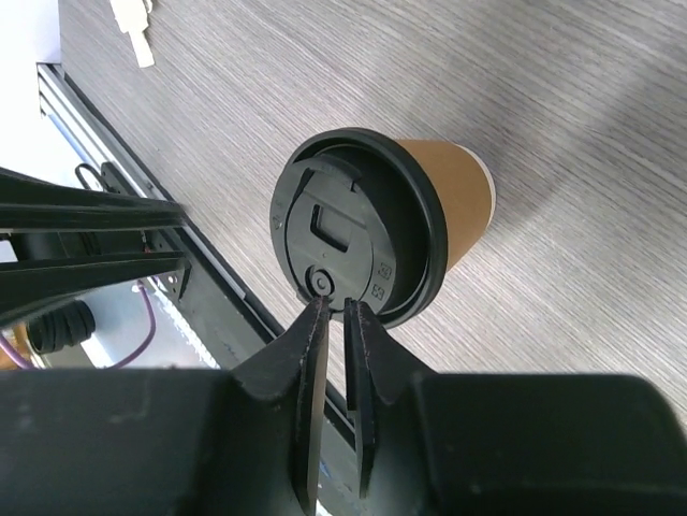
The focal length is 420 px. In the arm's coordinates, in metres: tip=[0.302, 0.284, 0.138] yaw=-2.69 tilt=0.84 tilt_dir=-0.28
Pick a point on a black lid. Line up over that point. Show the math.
Black lid: at (356, 215)
Going straight down, the gripper lands at: (371, 290)
Error right in the image ≈ -0.006 m
Error up in the image ≈ 0.029 m
Image right, in the arm's axes = (cos(yaw), sin(yaw)) = (cos(-2.69), sin(-2.69)) = (-0.900, -0.436)
Image up, in the arm's axes = (-sin(yaw), cos(yaw)) = (0.436, -0.900)
Move = error right × image right + error up × image up = -0.006 × (-0.900, -0.436) + 0.029 × (0.436, -0.900) = (0.018, -0.023) m
Target = tip + move = (0.302, 0.284) + (0.018, -0.023) = (0.320, 0.261) m
Length of the move = √(0.018² + (-0.023)²) = 0.029 m
Lined up before the move (within 0.02 m)? 0.029 ≥ 0.02, so no
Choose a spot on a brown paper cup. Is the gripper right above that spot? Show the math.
Brown paper cup: at (462, 177)
Going straight down, the gripper lands at: (371, 290)
Error right in the image ≈ 0.007 m
Error up in the image ≈ 0.038 m
Image right, in the arm's axes = (cos(yaw), sin(yaw)) = (cos(-2.69), sin(-2.69)) = (-0.900, -0.436)
Image up, in the arm's axes = (-sin(yaw), cos(yaw)) = (0.436, -0.900)
Move = error right × image right + error up × image up = 0.007 × (-0.900, -0.436) + 0.038 × (0.436, -0.900) = (0.010, -0.037) m
Target = tip + move = (0.302, 0.284) + (0.010, -0.037) = (0.312, 0.247) m
Length of the move = √(0.010² + (-0.037)²) = 0.038 m
Lined up (within 0.02 m)? 0.038 ≥ 0.02, so no
